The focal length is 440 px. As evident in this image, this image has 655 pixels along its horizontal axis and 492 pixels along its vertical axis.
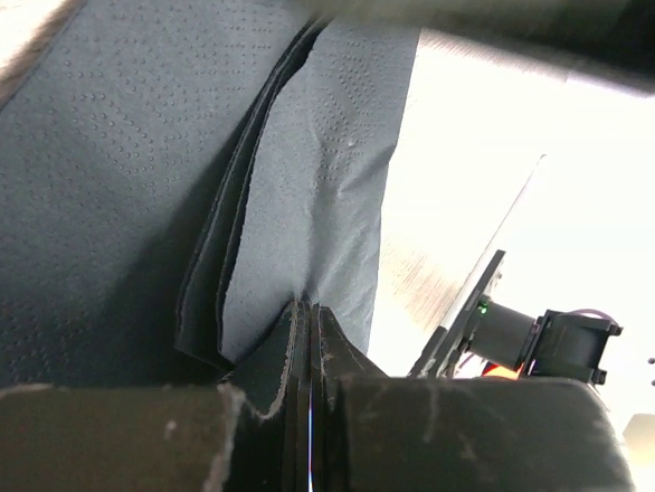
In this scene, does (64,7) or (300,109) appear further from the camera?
(300,109)

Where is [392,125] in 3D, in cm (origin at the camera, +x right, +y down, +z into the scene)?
(2.3, -4.3, 15.7)

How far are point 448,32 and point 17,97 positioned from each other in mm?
79

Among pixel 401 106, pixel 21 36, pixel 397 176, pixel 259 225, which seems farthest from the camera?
pixel 397 176

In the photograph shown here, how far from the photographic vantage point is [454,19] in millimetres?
89

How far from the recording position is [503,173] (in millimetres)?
400

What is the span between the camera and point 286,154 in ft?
0.388

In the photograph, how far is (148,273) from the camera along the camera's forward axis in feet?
0.306

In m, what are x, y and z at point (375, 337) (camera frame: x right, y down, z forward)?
(0.026, 0.051, 0.245)

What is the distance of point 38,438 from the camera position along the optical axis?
0.030 meters

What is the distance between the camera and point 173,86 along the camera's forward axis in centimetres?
8.4

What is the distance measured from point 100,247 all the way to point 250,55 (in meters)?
0.052

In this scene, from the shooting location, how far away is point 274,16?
0.098 meters

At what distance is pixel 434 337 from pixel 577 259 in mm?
464

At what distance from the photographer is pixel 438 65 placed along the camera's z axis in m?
0.187

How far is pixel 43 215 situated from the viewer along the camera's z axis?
7.1 cm

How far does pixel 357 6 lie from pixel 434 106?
0.120 meters

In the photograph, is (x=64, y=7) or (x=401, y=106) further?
(x=401, y=106)

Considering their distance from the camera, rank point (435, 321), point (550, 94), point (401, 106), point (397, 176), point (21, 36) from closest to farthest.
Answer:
1. point (21, 36)
2. point (401, 106)
3. point (397, 176)
4. point (435, 321)
5. point (550, 94)

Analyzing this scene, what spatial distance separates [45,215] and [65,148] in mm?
12

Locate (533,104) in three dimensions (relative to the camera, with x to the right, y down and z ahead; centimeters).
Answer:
(18.7, -12.8, 40.4)

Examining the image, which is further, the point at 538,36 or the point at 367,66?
the point at 367,66
